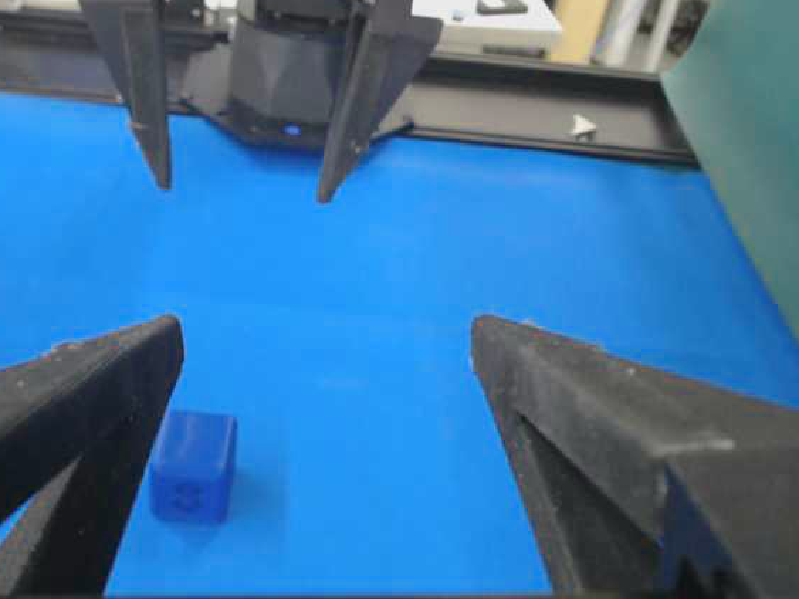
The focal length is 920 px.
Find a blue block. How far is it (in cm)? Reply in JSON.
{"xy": [193, 462], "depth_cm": 43.3}
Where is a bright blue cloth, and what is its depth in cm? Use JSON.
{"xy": [325, 315], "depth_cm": 60.6}
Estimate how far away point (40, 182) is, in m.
0.685
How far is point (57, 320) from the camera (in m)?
0.571
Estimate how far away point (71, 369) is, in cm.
11.6
